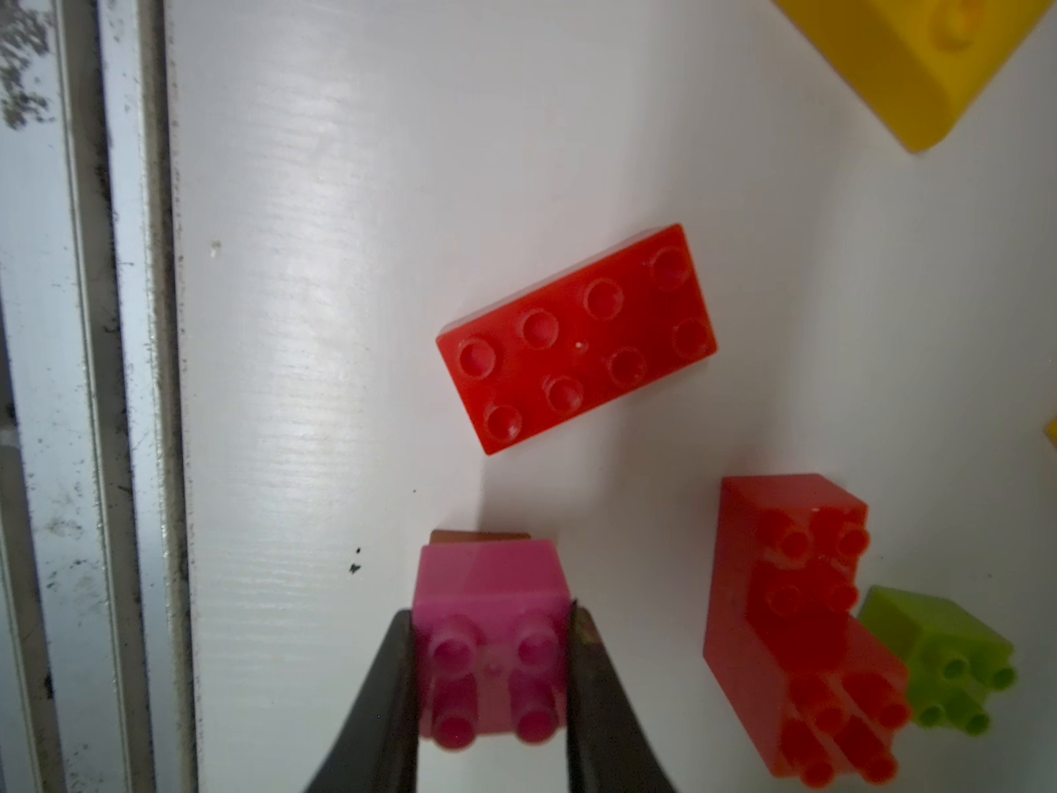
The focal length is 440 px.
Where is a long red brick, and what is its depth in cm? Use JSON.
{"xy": [577, 335], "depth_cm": 11.0}
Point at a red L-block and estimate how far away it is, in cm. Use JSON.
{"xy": [792, 619], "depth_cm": 12.5}
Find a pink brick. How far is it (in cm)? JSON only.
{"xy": [488, 583], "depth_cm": 9.2}
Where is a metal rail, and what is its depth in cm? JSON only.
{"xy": [52, 345], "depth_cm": 11.7}
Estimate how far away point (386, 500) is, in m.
0.134
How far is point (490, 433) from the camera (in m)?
0.109
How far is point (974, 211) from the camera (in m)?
0.124
